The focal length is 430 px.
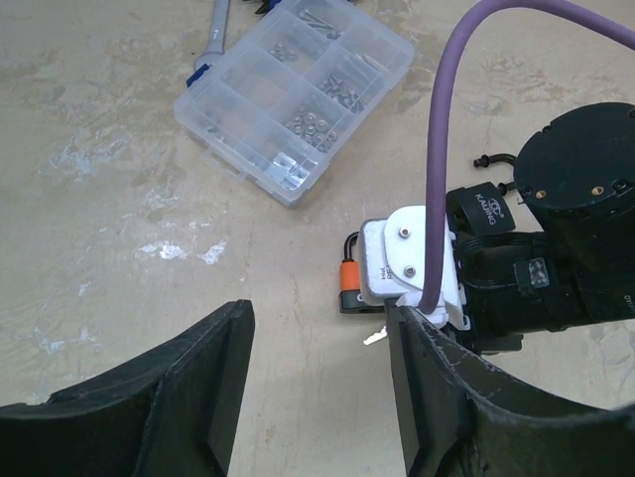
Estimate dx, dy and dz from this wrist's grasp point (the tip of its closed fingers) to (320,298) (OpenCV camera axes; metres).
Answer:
(0.003, 0.027, 0.225)

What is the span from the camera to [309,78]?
15.43 inches

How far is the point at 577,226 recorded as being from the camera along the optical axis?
170 millimetres

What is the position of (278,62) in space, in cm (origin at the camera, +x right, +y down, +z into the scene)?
(-3.5, -16.1, 39.4)

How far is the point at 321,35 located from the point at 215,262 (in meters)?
0.24

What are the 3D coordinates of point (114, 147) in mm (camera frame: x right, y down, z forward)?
(-185, -83, 400)

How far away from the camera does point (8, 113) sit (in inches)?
15.83

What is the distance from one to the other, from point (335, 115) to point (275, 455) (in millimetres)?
288

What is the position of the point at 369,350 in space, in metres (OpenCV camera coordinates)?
(0.045, 0.096, 0.363)

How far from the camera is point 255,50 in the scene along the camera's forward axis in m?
0.39

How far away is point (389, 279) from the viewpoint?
0.657 ft

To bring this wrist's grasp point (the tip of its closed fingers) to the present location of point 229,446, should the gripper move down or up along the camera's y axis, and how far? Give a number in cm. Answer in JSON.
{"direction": "down", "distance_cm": 3.2}

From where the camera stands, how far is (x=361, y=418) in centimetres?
34.6

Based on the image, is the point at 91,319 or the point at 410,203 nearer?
the point at 91,319

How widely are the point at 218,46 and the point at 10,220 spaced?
24.8 cm

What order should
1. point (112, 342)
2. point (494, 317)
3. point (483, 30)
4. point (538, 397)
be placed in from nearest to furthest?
point (538, 397)
point (494, 317)
point (112, 342)
point (483, 30)

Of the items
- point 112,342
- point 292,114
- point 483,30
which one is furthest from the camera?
point 483,30

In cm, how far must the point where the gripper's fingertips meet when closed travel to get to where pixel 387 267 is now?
6.4

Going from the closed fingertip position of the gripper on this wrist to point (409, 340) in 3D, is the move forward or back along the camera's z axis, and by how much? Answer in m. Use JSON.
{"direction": "back", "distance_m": 0.038}

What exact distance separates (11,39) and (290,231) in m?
0.33

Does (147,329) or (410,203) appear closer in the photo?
(147,329)

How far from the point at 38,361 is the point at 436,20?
511 mm

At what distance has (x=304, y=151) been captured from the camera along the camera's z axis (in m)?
0.37

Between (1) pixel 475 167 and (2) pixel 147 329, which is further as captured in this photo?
(1) pixel 475 167

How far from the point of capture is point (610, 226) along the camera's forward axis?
0.17 meters

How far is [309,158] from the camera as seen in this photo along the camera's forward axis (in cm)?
36.9

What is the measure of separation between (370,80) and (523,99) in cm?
18.7
